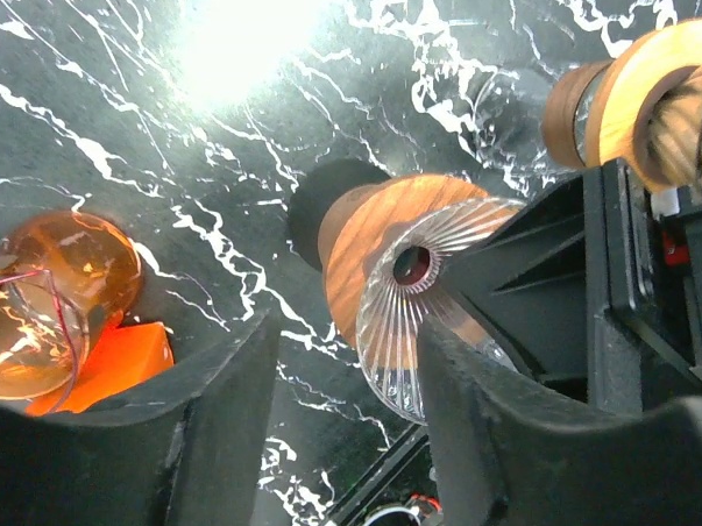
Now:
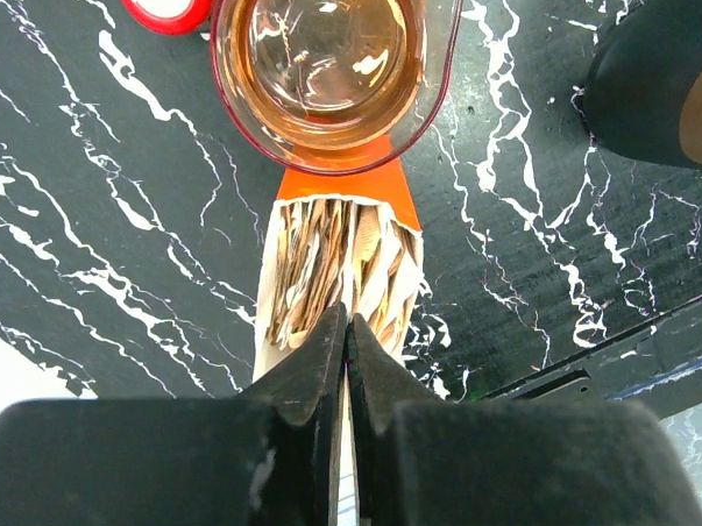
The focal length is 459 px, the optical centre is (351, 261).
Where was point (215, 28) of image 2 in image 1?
out of view
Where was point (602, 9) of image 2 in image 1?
[278, 188]
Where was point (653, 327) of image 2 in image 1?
hidden
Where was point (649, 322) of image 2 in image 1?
hidden
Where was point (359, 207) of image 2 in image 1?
hidden
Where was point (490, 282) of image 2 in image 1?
[302, 397]
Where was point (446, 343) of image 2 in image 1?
[292, 457]
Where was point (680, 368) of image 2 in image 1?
hidden
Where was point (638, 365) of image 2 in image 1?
hidden
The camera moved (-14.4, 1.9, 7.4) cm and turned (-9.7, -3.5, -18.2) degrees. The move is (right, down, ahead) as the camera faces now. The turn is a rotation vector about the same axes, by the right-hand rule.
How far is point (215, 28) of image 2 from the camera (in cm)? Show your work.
In image 1: out of view, so can't triangulate
Depth by eye: about 14.3 cm
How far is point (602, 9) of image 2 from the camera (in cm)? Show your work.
In image 1: (278, 188)
Lens distortion: small
Without the rotation = (278, 188) rotated by (9.7, 3.5, 18.2) degrees = (343, 91)
Parallax in x = 343 - 602 = -259 px
Pixels from centre = 343 - 351 = -8 px
Depth = (focal length * move right - pixels from centre * move ahead) / parallax = (459 * (-14.4) - (-8) * 7.4) / (-259) = (-6609.6 - (-59.2)) / (-259) = -6550.4 / (-259) = 25.3 cm
